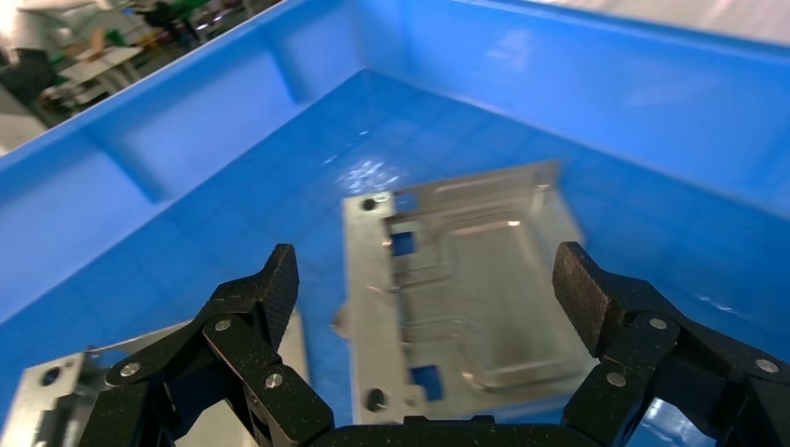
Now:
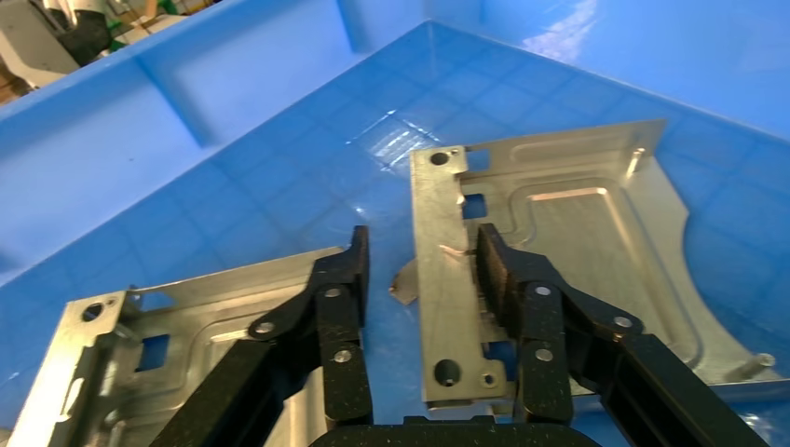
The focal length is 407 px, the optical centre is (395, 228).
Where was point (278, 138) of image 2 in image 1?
[227, 189]
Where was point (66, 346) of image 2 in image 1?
[26, 412]
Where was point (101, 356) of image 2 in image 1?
[62, 416]
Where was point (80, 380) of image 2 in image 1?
[42, 443]
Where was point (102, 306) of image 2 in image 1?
[60, 369]
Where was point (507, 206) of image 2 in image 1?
[433, 241]
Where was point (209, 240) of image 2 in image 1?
[165, 293]
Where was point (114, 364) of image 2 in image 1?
[75, 423]
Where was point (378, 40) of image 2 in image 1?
[319, 89]
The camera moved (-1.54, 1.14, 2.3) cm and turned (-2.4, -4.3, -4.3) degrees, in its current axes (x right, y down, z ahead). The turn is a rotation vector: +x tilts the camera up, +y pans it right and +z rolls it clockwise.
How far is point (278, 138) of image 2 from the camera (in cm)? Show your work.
Same point in image 1: (227, 189)
Lens distortion: small
With the camera's turn undone = (227, 189) rotated by (2.4, 4.3, 4.3) degrees = (265, 162)
Parallax in y = 162 - 138 = 24 px
Pixels from centre = 162 - 228 = -66 px
Depth = (focal length * move down - pixels from centre * move ahead) / parallax = (407 * 1.14 - (-66) * 2.3) / 24 = (463.98 - (-151.8)) / 24 = 615.78 / 24 = 25.7 cm
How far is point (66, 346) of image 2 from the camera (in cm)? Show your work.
Same point in image 1: (26, 412)
Lens distortion: small
With the camera's turn undone = (26, 412) rotated by (2.4, 4.3, 4.3) degrees = (72, 357)
Parallax in y = 357 - 346 = 11 px
Pixels from centre = 357 - 228 = 129 px
Depth = (focal length * move down - pixels from centre * move ahead) / parallax = (407 * 1.14 - 129 * 2.3) / 11 = (463.98 - 296.7) / 11 = 167.28 / 11 = 15.2 cm
